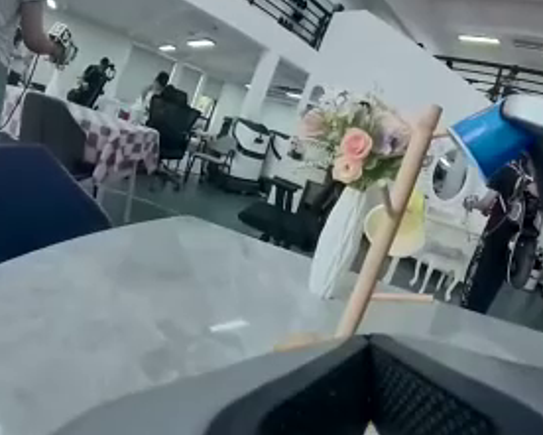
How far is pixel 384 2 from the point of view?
5.474 meters

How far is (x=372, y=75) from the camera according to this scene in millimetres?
4018

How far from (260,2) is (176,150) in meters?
2.955

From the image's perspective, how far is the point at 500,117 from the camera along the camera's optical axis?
0.193 meters

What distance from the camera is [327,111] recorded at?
42.6 centimetres

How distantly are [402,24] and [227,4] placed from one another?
461.0 centimetres

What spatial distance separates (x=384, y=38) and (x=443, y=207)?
2978mm

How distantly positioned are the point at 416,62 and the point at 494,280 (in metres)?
3.232

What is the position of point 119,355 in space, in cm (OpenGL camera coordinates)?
(-16.0, -13.8, -29.5)

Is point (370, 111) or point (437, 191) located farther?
point (437, 191)

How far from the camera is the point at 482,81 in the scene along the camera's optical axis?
4.255m

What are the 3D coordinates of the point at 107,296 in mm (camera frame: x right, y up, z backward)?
(-211, -100, -377)

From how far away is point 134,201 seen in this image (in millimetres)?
2897

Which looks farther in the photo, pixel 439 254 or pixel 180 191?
pixel 180 191

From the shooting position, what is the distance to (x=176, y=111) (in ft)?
11.762

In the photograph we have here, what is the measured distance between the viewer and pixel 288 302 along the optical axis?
498 millimetres

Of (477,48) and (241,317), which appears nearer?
(241,317)

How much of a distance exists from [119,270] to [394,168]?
0.453 m

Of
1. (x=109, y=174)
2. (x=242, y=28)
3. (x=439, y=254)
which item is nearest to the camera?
(x=109, y=174)

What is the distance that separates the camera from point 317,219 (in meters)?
1.970

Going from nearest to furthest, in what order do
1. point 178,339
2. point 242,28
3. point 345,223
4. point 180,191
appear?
1. point 178,339
2. point 345,223
3. point 180,191
4. point 242,28

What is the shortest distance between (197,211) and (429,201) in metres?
2.411

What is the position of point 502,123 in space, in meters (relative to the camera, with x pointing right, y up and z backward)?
(0.191, 0.080, -0.191)
